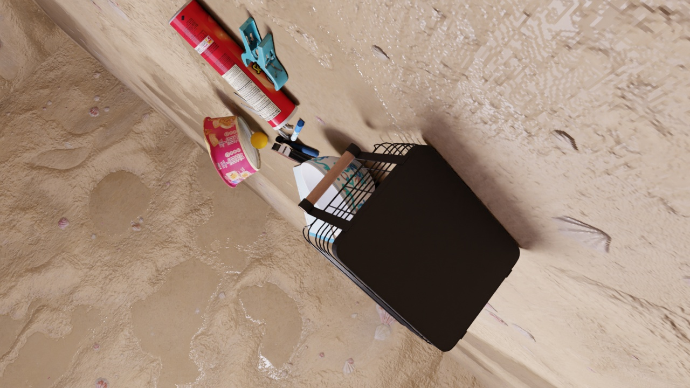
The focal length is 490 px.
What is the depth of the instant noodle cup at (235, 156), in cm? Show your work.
Edge pixels: (209, 116), (234, 187)
True size ≈ 17.8 cm
Size in the image = √((234 - 209)² + (187 - 116)²) = 75 px
Distance from the camera = focal length · true size / size in the image = 490 · 17.8 / 75 = 116.3 cm
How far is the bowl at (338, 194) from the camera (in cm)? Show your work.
Edge pixels: (299, 198), (372, 178)
True size ≈ 12.3 cm
Size in the image = √((372 - 299)² + (198 - 178)²) = 76 px
Distance from the camera = focal length · true size / size in the image = 490 · 12.3 / 76 = 79.3 cm
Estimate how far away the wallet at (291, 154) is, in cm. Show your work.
Edge pixels: (273, 144), (306, 161)
True size ≈ 7.7 cm
Size in the image = √((306 - 273)² + (161 - 144)²) = 37 px
Distance from the camera = focal length · true size / size in the image = 490 · 7.7 / 37 = 102.0 cm
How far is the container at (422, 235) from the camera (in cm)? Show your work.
Edge pixels: (334, 162), (488, 300)
True size ≈ 25.9 cm
Size in the image = √((488 - 334)² + (300 - 162)²) = 207 px
Distance from the camera = focal length · true size / size in the image = 490 · 25.9 / 207 = 61.3 cm
